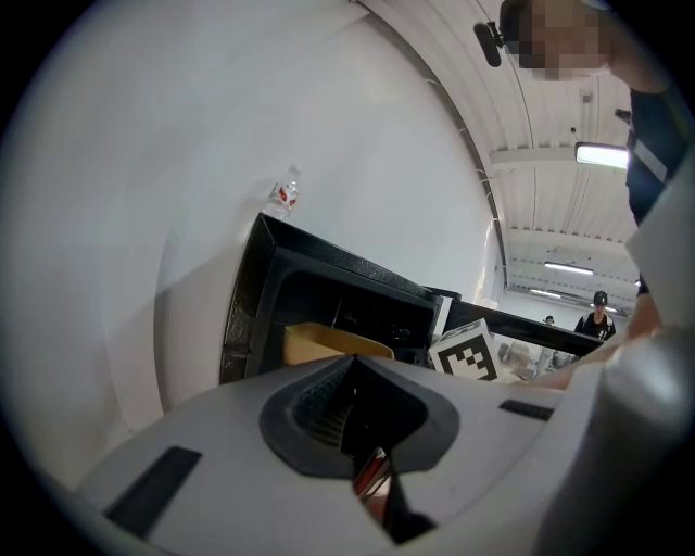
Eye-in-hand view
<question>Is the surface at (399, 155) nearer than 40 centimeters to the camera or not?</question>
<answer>No.</answer>
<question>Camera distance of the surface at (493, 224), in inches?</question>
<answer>87.9 inches or so.</answer>
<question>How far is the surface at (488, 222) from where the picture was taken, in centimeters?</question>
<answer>Looks like 193.7 centimeters.</answer>
